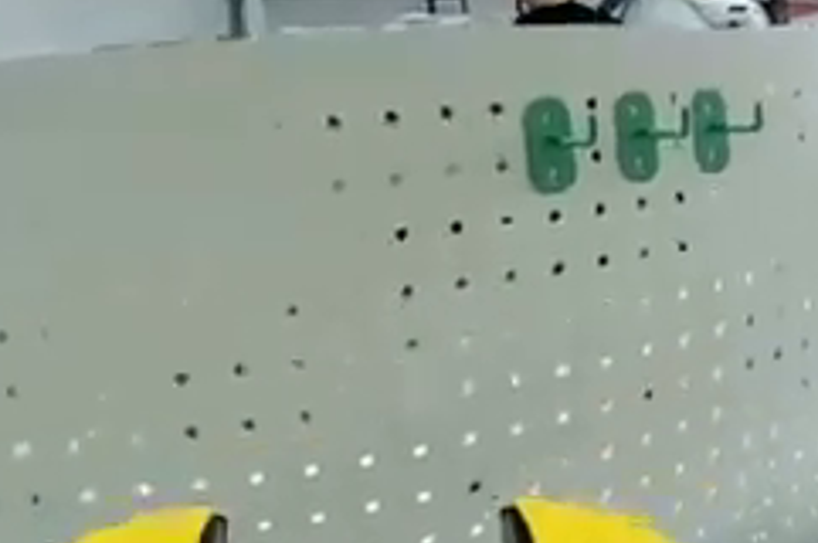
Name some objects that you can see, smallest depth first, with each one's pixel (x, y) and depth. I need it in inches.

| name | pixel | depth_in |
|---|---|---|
| green hook | [551, 140] | 13.1 |
| green hook | [639, 140] | 13.6 |
| green hook | [711, 123] | 14.0 |

